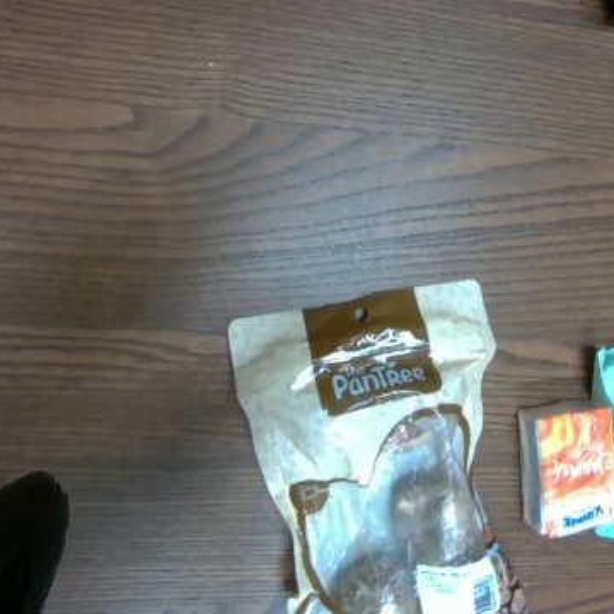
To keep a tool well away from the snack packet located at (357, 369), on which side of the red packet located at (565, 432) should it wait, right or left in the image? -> right
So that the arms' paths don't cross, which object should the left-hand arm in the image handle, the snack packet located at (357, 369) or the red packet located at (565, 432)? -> the snack packet
